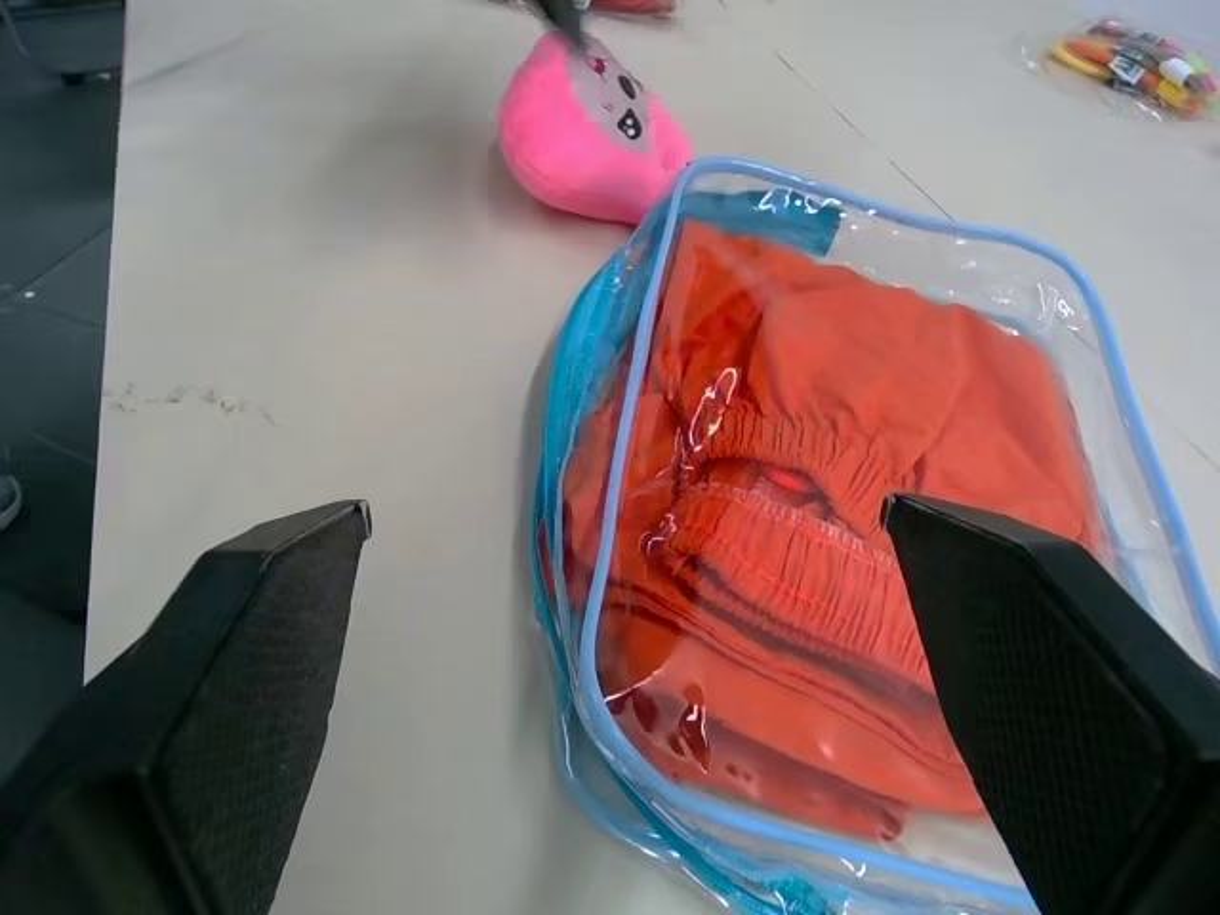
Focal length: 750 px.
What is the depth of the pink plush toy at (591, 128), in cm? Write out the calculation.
True span ≈ 6.6 cm
Edge pixels: (529, 192), (637, 81)
Span in the image = √((637 - 529)² + (192 - 81)²) = 155 px
Distance = focal length × true span / span in the image = 750 × 6.6 / 155 = 31.9 cm
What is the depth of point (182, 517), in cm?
20.9
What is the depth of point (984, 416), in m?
0.249
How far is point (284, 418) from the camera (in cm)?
23.6
